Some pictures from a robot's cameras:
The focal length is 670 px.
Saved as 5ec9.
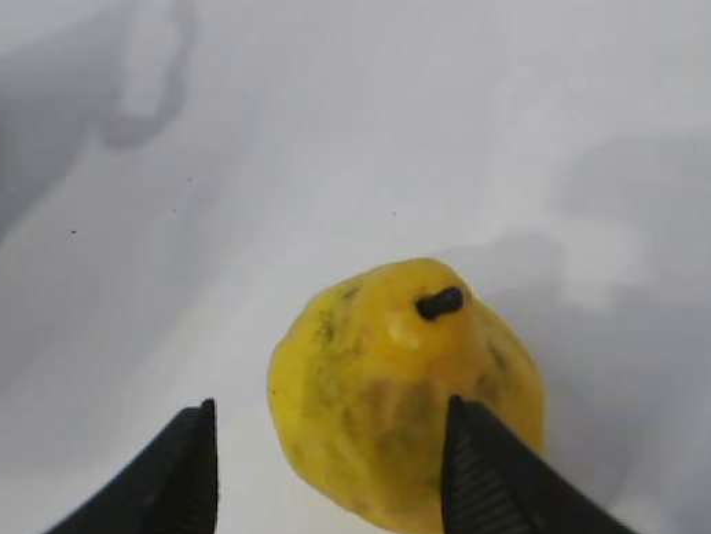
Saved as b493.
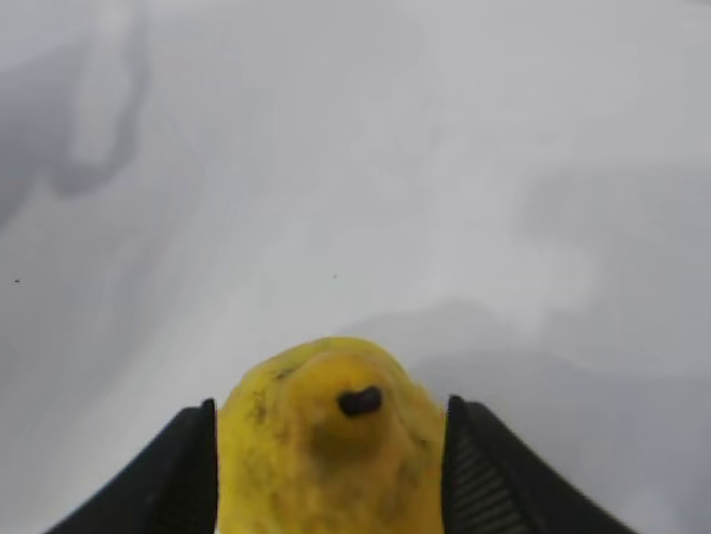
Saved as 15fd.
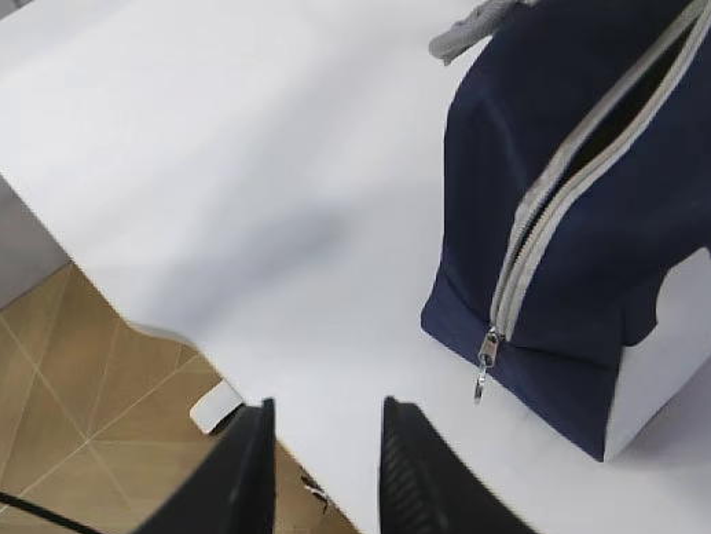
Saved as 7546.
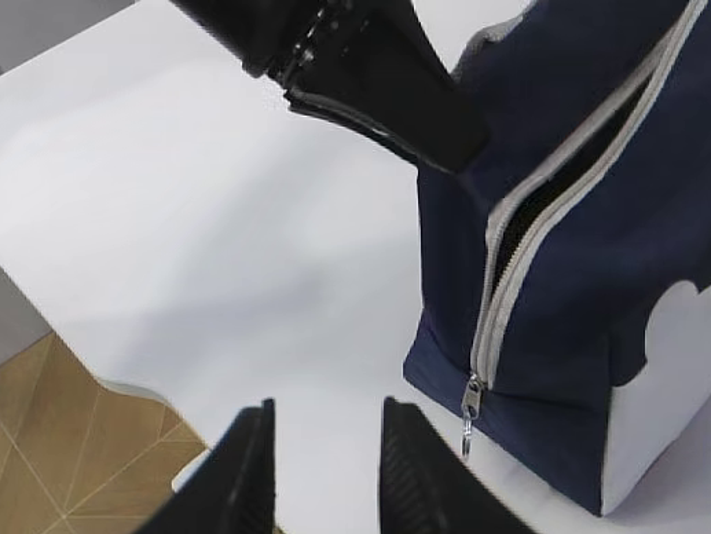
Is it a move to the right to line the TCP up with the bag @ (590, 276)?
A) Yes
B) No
A
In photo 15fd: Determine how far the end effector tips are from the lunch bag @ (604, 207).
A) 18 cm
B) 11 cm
A
